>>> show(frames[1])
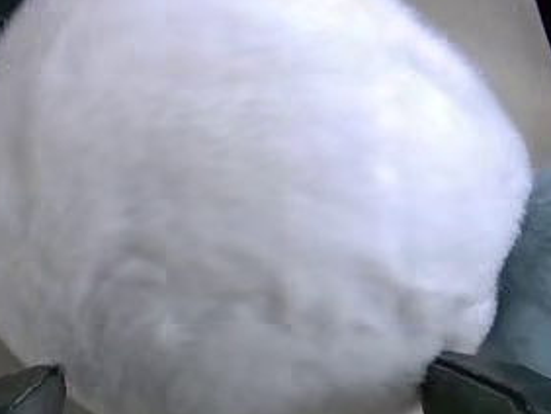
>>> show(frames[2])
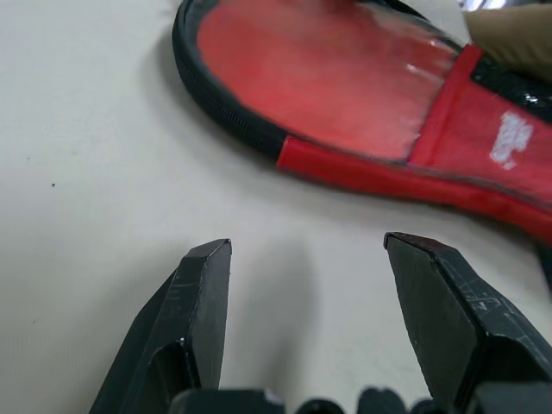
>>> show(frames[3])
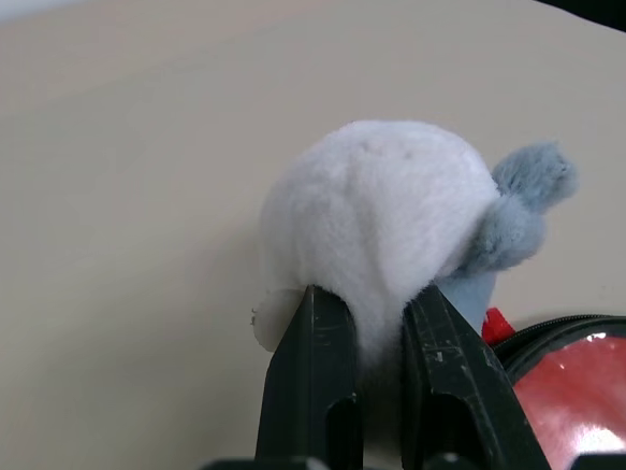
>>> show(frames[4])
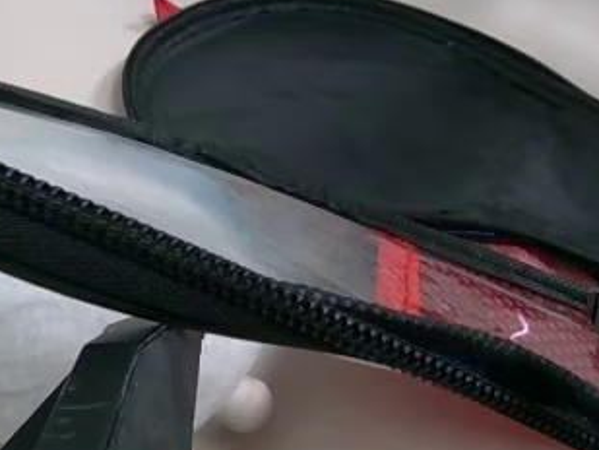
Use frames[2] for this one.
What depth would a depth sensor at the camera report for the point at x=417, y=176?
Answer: 149 millimetres
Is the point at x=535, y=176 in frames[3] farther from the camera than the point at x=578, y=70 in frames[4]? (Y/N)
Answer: N
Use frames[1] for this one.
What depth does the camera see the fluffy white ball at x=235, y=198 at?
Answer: 90 millimetres
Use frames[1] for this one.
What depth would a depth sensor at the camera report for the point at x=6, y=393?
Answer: 82 millimetres
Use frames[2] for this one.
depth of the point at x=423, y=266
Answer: 80 millimetres
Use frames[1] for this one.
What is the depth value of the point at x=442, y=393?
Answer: 96 millimetres
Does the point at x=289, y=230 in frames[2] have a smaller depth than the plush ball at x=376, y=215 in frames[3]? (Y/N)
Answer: N
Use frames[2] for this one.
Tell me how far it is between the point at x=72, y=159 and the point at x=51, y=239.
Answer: 34 millimetres
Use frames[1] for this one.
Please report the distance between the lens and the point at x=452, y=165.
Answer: 99 millimetres
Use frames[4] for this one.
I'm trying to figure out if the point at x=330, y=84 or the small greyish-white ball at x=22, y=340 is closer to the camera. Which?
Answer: the small greyish-white ball at x=22, y=340
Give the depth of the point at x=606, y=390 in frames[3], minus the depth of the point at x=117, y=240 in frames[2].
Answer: 70 millimetres
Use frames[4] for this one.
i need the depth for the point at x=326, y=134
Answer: 278 millimetres
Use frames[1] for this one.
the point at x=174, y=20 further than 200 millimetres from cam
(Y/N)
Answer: N
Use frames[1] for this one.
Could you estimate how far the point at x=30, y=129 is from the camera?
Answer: 100 millimetres
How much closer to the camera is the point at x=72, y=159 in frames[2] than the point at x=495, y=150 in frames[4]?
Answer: 154 millimetres
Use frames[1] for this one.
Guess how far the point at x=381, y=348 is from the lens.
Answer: 96 millimetres
